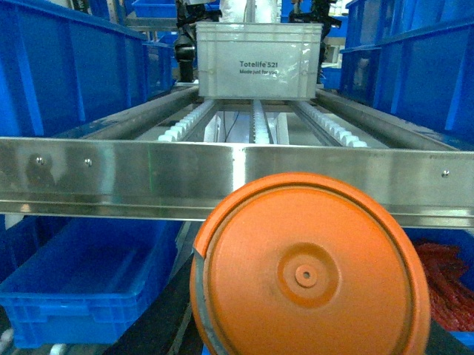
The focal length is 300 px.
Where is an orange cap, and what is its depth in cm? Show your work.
Pixel: (305, 269)
Edges: (193, 264), (420, 264)
Span in the image = 420 − 193 = 227 px
Actual span ≈ 4.9 cm
Depth = focal length × actual span / span in the image = 300 × 4.9 / 227 = 6.5 cm
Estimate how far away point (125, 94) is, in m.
0.656
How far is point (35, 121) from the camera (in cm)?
36.6
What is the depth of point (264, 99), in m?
0.979
